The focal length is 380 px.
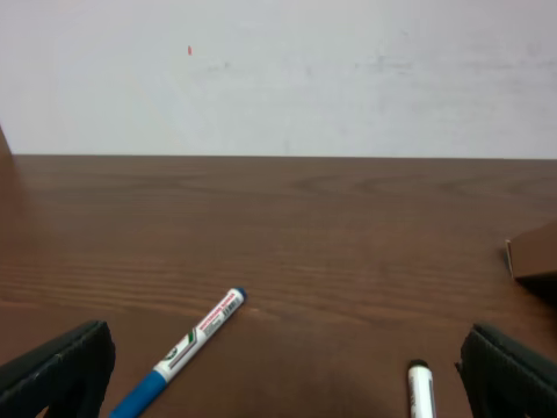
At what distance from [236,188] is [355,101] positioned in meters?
0.22

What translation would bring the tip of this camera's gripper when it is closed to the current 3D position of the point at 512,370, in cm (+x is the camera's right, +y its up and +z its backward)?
(4.6, 0.2, 2.2)

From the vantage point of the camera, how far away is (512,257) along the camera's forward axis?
36.1cm

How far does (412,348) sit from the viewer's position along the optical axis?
0.960ft

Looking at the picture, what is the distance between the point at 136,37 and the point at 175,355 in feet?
1.57

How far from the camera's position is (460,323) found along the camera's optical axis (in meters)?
0.31

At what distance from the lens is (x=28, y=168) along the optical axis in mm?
631

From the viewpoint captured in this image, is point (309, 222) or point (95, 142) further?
point (95, 142)

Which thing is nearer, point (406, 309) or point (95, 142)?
point (406, 309)

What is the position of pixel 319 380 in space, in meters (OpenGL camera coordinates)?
(0.030, -0.124, -0.272)

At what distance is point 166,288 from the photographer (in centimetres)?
36.5

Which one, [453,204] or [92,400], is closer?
[92,400]

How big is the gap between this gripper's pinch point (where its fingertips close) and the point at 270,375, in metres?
0.20

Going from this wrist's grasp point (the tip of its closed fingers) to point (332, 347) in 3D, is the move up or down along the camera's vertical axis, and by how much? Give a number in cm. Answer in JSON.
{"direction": "down", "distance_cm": 7.6}

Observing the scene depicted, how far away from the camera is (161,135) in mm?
636

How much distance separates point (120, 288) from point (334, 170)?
0.35 m

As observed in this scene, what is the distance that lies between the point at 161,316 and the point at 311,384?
145mm

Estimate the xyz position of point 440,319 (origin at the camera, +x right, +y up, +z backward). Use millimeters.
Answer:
(137, -94, -316)

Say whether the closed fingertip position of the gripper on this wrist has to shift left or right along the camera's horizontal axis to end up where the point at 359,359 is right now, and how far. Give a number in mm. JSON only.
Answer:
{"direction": "right", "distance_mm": 61}

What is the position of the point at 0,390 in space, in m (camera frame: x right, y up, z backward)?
(-0.045, -0.030, -0.062)

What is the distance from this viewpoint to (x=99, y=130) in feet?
2.12

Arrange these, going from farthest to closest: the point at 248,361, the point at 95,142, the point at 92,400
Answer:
the point at 95,142, the point at 248,361, the point at 92,400

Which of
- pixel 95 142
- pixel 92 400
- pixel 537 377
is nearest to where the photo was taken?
pixel 537 377

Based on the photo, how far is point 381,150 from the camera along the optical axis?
60.0 cm

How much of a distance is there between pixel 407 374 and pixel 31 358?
26.3 cm

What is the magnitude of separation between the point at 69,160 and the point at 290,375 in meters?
0.57

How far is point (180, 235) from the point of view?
1.457ft
